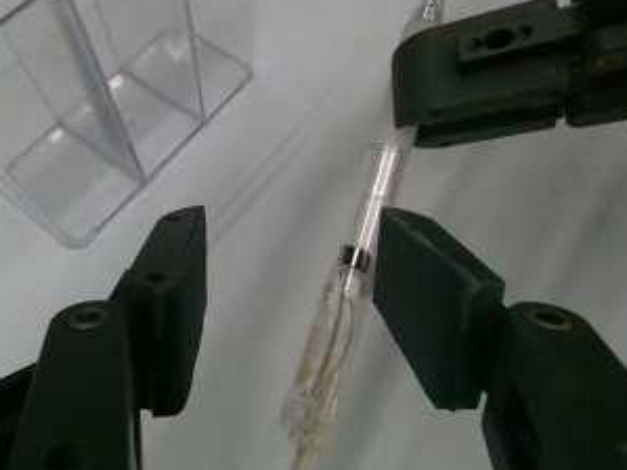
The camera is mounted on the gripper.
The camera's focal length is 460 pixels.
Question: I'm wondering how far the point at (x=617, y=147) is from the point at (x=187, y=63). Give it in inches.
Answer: 8.1 inches

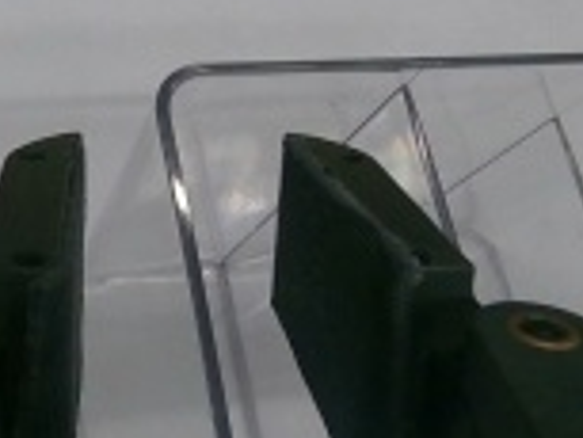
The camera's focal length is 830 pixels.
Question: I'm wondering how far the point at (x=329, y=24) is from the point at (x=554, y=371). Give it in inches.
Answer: 7.8 inches

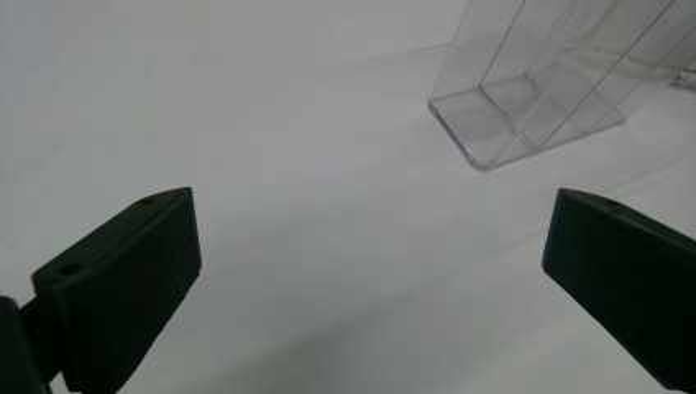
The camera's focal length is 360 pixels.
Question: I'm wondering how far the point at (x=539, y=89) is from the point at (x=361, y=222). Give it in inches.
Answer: 3.8 inches

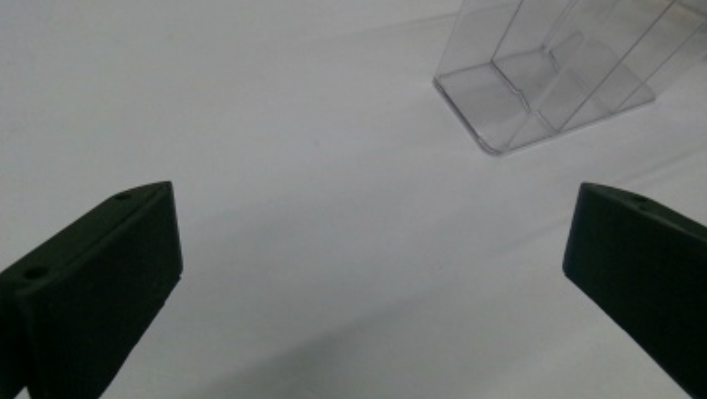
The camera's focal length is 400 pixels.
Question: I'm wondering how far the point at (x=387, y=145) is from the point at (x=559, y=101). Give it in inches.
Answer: 3.1 inches

